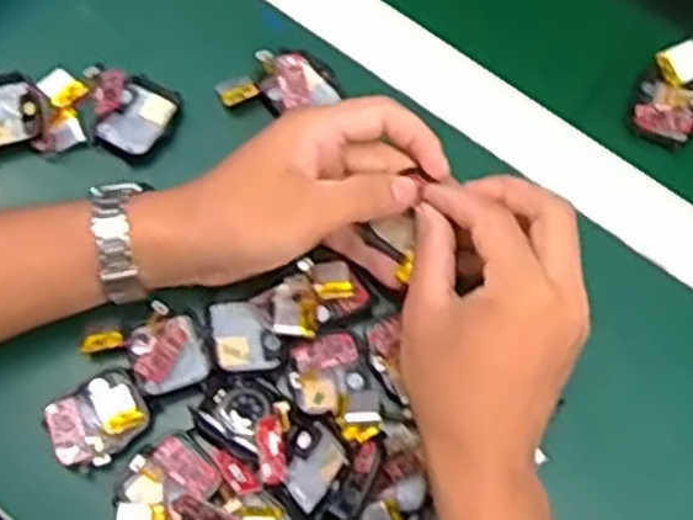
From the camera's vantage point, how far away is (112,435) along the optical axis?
0.426 metres

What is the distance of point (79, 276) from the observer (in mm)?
423

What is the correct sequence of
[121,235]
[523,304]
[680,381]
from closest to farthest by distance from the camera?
[523,304] → [121,235] → [680,381]

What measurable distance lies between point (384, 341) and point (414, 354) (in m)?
0.053

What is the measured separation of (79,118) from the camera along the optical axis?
0.484 metres

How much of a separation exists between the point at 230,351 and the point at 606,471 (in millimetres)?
202

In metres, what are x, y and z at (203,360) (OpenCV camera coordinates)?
(-0.070, 0.049, 0.448)

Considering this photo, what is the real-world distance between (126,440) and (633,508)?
25.4 centimetres

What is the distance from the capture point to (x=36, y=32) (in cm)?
51.1

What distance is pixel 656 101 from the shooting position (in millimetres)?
506

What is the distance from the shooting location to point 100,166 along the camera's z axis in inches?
19.22

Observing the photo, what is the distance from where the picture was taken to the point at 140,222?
41.1 cm

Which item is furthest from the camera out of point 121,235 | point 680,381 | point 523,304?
point 680,381

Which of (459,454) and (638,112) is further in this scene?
(638,112)

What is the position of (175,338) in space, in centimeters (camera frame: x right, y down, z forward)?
(-8.4, 3.8, 44.7)

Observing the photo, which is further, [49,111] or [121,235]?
[49,111]

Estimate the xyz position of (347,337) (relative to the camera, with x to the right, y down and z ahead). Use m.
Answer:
(0.001, 0.038, 0.454)

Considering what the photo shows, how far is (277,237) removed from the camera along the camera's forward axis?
16.13 inches

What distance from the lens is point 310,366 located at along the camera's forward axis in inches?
17.48

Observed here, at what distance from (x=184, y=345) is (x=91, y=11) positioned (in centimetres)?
20.2

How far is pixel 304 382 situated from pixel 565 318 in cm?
13.2

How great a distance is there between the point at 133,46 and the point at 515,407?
289mm

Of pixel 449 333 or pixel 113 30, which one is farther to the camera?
pixel 113 30
